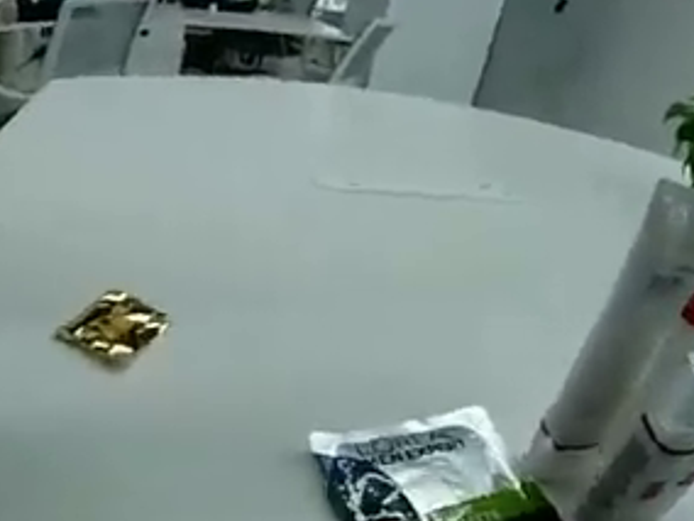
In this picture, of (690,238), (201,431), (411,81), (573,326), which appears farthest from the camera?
(411,81)

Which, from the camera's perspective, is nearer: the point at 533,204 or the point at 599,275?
the point at 599,275

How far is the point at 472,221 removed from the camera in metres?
0.590

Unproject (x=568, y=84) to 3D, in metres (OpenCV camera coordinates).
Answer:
(1.432, -1.223, 3.107)

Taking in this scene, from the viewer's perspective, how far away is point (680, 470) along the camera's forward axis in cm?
20.0

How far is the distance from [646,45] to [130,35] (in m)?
2.716

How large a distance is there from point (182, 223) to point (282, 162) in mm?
209

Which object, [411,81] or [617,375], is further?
[411,81]

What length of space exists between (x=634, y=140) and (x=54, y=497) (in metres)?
3.168

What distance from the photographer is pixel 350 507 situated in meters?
0.235

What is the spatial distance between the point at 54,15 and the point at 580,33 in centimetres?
310.0

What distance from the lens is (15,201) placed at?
459 mm

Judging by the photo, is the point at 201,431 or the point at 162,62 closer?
the point at 201,431

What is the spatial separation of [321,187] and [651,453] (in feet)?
1.530

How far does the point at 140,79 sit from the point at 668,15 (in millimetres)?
2858

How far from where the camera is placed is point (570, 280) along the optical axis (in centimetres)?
50.6

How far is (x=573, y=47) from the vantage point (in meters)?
3.044

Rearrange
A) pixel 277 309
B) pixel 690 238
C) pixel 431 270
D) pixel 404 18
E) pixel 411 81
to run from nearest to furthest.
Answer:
pixel 690 238, pixel 277 309, pixel 431 270, pixel 404 18, pixel 411 81

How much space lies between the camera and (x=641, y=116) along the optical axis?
260.2 cm

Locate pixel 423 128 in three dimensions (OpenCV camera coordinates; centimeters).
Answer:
(13.8, -24.9, 94.1)

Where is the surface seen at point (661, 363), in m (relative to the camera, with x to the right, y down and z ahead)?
(0.162, 0.050, 0.229)

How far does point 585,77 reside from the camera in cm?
296.8

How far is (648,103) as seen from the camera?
2.543 metres
